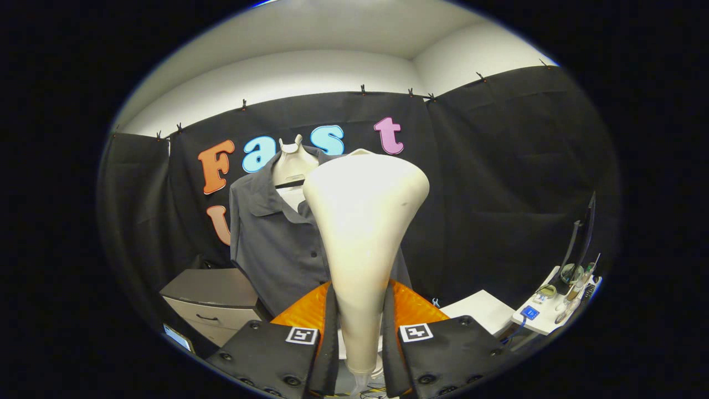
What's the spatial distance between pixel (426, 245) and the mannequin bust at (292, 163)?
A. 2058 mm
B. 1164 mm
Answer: B. 1164 mm
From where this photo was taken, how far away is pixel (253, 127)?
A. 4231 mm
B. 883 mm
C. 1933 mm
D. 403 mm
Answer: B. 883 mm
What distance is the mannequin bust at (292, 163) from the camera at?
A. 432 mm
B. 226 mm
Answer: A. 432 mm
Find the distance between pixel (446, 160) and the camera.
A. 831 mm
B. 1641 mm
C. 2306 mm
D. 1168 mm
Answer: D. 1168 mm
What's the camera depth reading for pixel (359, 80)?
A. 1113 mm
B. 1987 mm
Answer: A. 1113 mm
